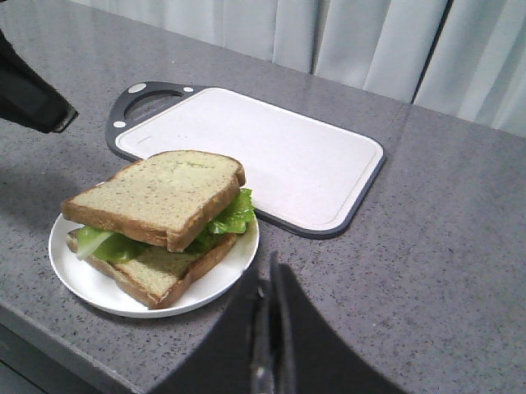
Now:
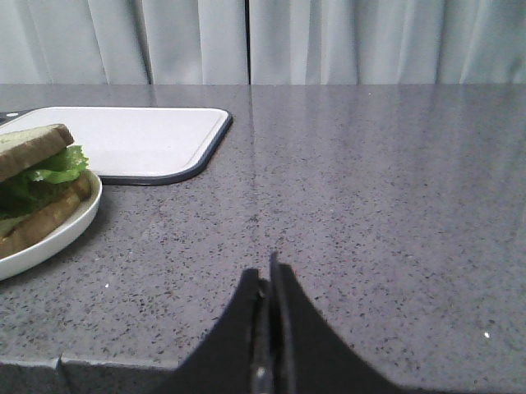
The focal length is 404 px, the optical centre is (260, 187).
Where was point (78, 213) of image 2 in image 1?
[233, 251]
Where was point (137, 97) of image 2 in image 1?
[297, 91]
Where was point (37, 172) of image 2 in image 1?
[215, 225]
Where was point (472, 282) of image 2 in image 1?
out of view
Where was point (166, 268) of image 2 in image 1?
hidden
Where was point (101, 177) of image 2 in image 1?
[256, 212]
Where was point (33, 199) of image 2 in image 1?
[206, 244]
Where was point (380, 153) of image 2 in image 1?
out of view
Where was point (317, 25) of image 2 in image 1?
[515, 64]
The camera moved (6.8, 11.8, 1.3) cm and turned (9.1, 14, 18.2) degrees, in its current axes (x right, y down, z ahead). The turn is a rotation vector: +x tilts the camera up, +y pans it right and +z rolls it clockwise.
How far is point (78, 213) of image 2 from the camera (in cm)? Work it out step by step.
Same point in image 1: (233, 251)
Lens distortion: small
With the camera's turn undone = (233, 251) rotated by (-9.1, -14, -18.2) degrees = (163, 345)
Parallax in y = 345 - 213 = 132 px
Pixels from centre = 345 - 187 = 158 px
Depth = (focal length * move down - pixels from centre * move ahead) / parallax = (404 * 11.8 - 158 * 1.3) / 132 = (4767.2 - 205.4) / 132 = 4561.8 / 132 = 34.6 cm
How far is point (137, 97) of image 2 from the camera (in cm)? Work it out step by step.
Same point in image 1: (297, 91)
Lens distortion: small
With the camera's turn undone = (297, 91) rotated by (-9.1, -14, -18.2) degrees = (178, 164)
Parallax in y = 164 - 97 = 67 px
Pixels from centre = 164 - 187 = -23 px
Depth = (focal length * move down - pixels from centre * move ahead) / parallax = (404 * 11.8 - (-23) * 1.3) / 67 = (4767.2 - (-29.9)) / 67 = 4797.1 / 67 = 71.6 cm
